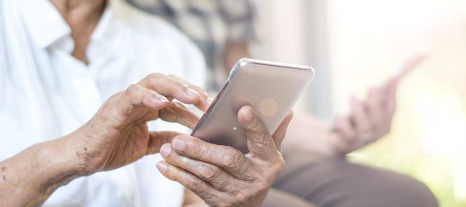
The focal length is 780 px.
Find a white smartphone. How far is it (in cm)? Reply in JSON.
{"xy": [256, 94], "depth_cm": 74.7}
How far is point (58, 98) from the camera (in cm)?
89.3
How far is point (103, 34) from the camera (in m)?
0.972
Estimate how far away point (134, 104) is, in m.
0.745
